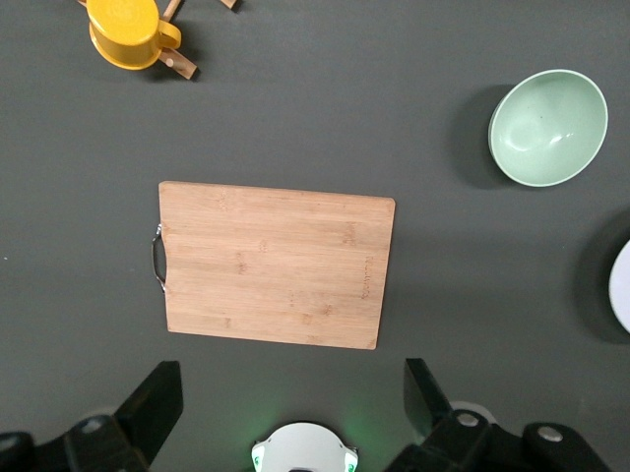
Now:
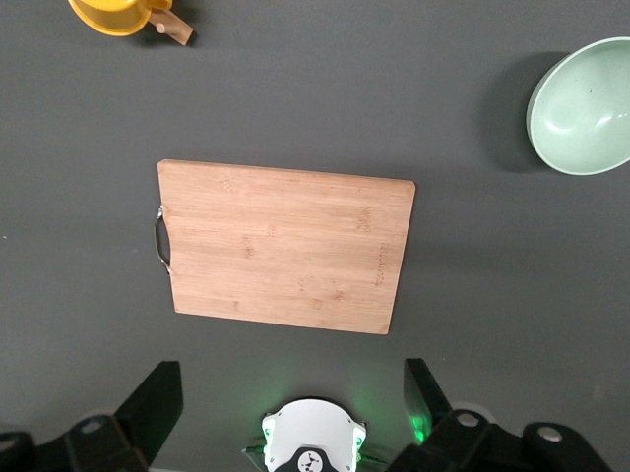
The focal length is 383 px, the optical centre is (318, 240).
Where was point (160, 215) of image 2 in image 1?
[159, 233]
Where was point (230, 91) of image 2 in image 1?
[228, 119]
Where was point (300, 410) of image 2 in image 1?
[291, 433]
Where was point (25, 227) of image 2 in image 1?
[27, 248]
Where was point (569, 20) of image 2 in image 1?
[516, 59]
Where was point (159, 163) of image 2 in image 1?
[161, 184]
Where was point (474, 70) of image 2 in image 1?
[441, 99]
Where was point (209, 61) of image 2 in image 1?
[209, 93]
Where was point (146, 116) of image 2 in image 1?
[150, 142]
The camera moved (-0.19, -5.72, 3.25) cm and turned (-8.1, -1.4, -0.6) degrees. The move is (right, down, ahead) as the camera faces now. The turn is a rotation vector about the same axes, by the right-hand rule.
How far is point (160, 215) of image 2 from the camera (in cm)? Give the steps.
Match in image 1: (159, 233)
Lens distortion: small
Without the rotation = (159, 233) rotated by (8.1, 1.4, 0.6) degrees = (168, 177)
Parallax in y = 177 - 215 = -38 px
Pixels from centre = 177 - 240 = -63 px
Depth = (focal length * move down - pixels from centre * move ahead) / parallax = (383 * (-5.72) - (-63) * 3.25) / (-38) = (-2190.76 - (-204.75)) / (-38) = -1986.01 / (-38) = 52.3 cm
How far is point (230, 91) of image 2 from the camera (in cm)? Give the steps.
Match in image 1: (228, 119)
Lens distortion: small
Without the rotation = (228, 119) rotated by (8.1, 1.4, 0.6) degrees = (235, 56)
Parallax in y = 56 - 91 = -35 px
Pixels from centre = 56 - 240 = -184 px
Depth = (focal length * move down - pixels from centre * move ahead) / parallax = (383 * (-5.72) - (-184) * 3.25) / (-35) = (-2190.76 - (-598)) / (-35) = -1592.76 / (-35) = 45.5 cm
